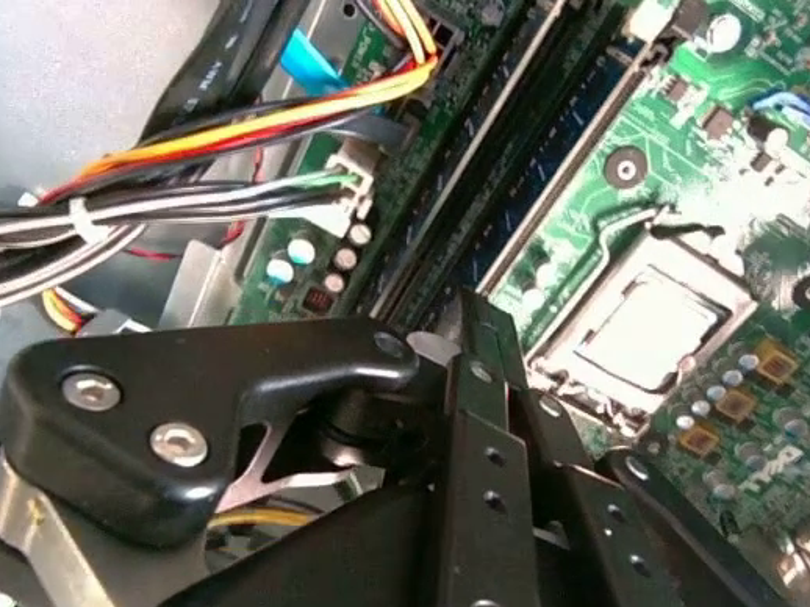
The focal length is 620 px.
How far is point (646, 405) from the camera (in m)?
0.213
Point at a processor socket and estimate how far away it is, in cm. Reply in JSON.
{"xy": [645, 321], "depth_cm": 19.4}
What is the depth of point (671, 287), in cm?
18.8
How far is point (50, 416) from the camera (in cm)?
7.0
